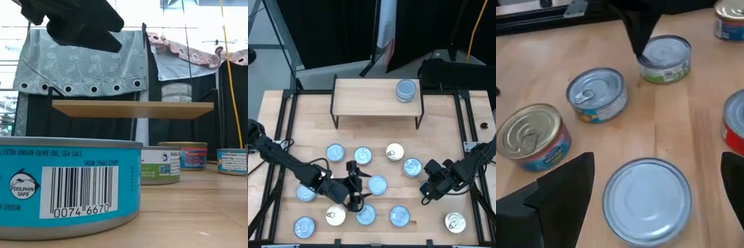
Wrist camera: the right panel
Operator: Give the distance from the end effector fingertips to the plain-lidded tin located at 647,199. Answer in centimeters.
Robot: 11.4 centimeters
